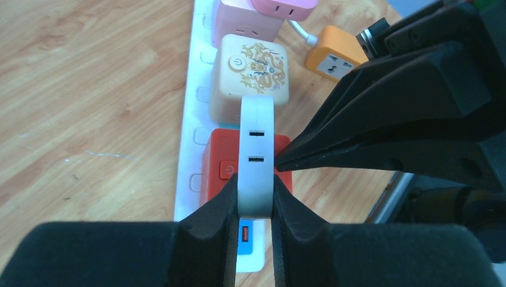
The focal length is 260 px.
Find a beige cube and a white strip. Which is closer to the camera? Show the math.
Beige cube: pixel (250, 68), depth: about 19.6 cm
White strip: pixel (255, 173), depth: about 11.7 cm
Compare the depths: 11.7 < 19.6
Closer: white strip
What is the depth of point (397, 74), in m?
0.09
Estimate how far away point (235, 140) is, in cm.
17.8
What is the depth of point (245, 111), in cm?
12.5
